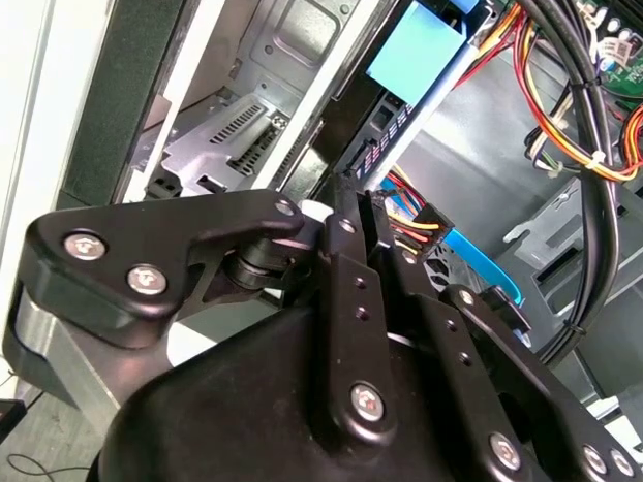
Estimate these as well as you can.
Prompt: Tell me the distance from the camera to point (122, 245).
1: 3.8 centimeters 2: 7.5 centimeters
Response: 2: 7.5 centimeters

Prompt: need distance point (217, 207) to point (411, 12)
1: 8.7 centimeters 2: 16.3 centimeters 3: 2.5 centimeters 4: 4.6 centimeters
Response: 1: 8.7 centimeters

Prompt: How far away from the viewer does point (438, 24) sit?
1: 12.8 centimeters 2: 8.2 centimeters
Response: 1: 12.8 centimeters

Prompt: How much distance separates the camera from point (217, 207)?
1: 9.9 centimeters 2: 16.3 centimeters
Response: 1: 9.9 centimeters

Prompt: Range to point (592, 258)?
1: 20.3 centimeters 2: 32.4 centimeters 3: 82.4 centimeters 4: 51.6 centimeters
Response: 1: 20.3 centimeters

Prompt: Say how much deeper point (411, 12) sits than point (88, 316).
1: 5.9 centimeters 2: 4.1 centimeters
Response: 1: 5.9 centimeters

